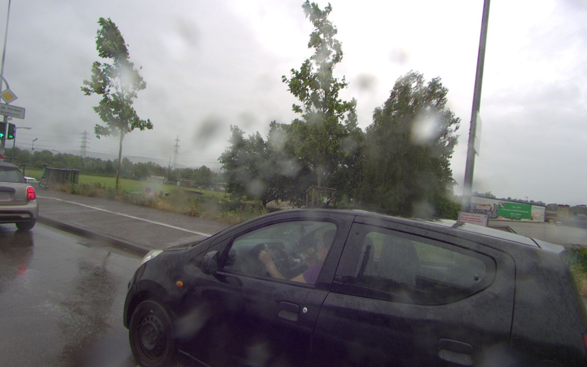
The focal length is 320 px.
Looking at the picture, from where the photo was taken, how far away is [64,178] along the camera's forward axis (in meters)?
18.5

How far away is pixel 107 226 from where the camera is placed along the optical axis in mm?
8215

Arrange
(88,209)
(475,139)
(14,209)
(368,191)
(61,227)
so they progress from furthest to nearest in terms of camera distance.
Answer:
(368,191) > (88,209) > (61,227) > (475,139) > (14,209)

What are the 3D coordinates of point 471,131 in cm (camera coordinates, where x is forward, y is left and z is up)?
(733, -402, 113)

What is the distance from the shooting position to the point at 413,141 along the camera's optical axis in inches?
1213

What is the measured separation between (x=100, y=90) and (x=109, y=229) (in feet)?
34.7

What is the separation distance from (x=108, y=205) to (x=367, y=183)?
2739 centimetres

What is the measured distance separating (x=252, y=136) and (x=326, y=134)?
117 ft

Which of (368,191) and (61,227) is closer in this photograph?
(61,227)

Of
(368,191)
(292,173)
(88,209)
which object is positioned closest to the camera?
(88,209)

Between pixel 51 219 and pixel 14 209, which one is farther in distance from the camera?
pixel 51 219

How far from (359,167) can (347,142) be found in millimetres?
28780

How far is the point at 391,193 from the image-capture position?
31.6 m

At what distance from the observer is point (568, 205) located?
166ft

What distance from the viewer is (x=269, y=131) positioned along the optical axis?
47.0m

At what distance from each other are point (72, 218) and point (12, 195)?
252 centimetres

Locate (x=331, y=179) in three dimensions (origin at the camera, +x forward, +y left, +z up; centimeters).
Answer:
(3941, -461, 44)

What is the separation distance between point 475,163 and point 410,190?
27235 mm

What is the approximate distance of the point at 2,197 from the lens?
6202mm

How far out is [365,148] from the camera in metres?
33.4

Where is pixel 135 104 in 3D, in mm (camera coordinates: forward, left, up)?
(17493, 8479, 4118)

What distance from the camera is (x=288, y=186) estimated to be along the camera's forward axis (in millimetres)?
42181

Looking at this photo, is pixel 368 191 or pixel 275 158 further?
pixel 275 158
